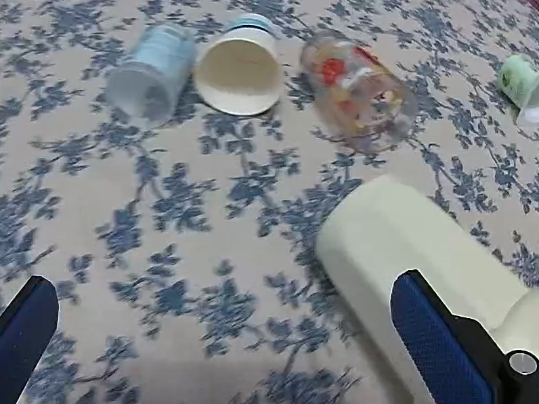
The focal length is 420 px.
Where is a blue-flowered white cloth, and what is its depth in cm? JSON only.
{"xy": [105, 188], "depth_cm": 29.2}
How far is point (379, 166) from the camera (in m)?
0.316
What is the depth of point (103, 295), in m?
0.236
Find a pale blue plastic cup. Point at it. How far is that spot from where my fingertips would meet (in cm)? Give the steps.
Where the fingertips would meet: pixel (224, 268), depth ≈ 13.1 cm
Pale blue plastic cup: pixel (152, 78), depth ≈ 30.7 cm
Ahead = object depth - fingertip depth = 30.7 - 13.1 = 17.6 cm
Right of the fingertips ≈ -5.5 cm
Down from the fingertips ≈ -9.6 cm
Straight-line distance = √(ahead² + right² + down²) = √(17.6² + (-5.5)² + (-9.6)²) = 20.8 cm
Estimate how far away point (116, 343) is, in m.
0.217
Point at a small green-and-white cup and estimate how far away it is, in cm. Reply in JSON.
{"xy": [530, 89], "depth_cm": 33.6}
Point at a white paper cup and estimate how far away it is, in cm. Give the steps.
Pixel: (240, 73)
Edges: (192, 74), (279, 60)
Apparent size = √((279 - 192)² + (74 - 60)²) = 88 px
Physical size ≈ 7.0 cm
Depth = focal length × physical size / apparent size = 420 × 7.0 / 88 = 33.4 cm
